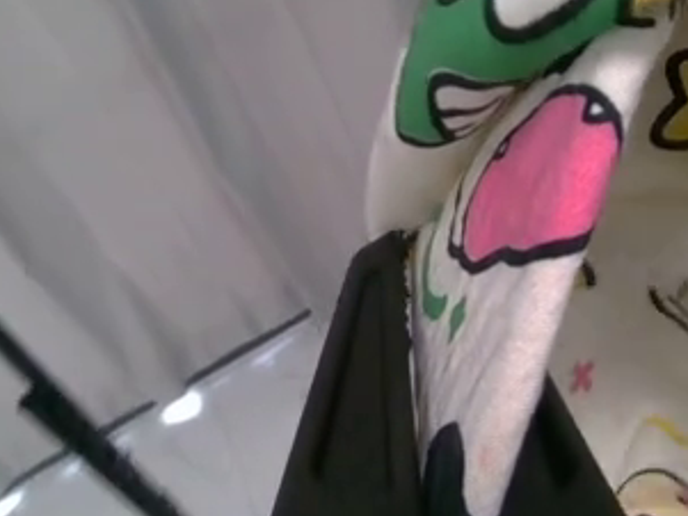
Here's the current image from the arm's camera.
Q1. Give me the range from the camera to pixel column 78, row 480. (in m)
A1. The camera is 1.62 meters from pixel column 78, row 480.

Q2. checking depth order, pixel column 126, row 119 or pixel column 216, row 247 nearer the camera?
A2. Going with pixel column 126, row 119.

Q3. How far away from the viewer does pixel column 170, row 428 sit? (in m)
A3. Roughly 1.66 meters from the viewpoint.

